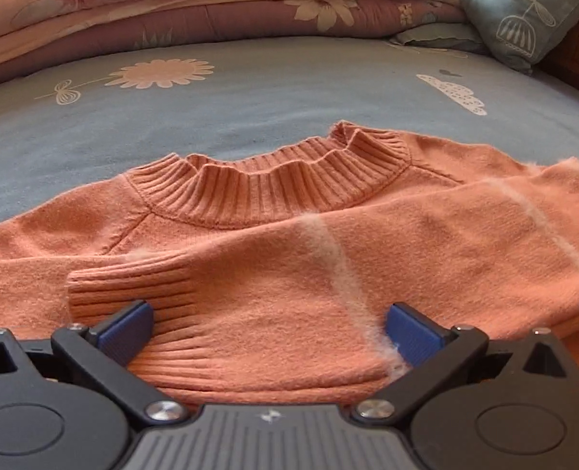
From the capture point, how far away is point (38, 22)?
1.472 ft

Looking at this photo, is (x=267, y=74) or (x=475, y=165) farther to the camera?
(x=267, y=74)

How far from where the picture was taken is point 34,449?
42 mm

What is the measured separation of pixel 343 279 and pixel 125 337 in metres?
0.10

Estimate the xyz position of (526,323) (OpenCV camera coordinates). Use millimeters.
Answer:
(109, 41, 134)

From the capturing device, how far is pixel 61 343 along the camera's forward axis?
0.255ft

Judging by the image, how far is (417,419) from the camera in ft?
0.19

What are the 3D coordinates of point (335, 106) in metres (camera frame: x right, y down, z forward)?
(0.047, -0.129, 0.344)

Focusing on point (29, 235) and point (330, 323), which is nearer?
point (330, 323)

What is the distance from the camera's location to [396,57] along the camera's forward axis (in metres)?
0.54

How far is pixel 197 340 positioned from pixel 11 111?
444mm

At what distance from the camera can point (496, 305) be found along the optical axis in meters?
0.15

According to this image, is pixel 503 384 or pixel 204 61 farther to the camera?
pixel 204 61

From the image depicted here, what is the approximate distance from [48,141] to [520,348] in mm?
374

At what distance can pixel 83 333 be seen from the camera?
0.305 ft

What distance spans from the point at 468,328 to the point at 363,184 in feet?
0.48

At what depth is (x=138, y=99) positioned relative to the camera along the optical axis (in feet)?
1.14
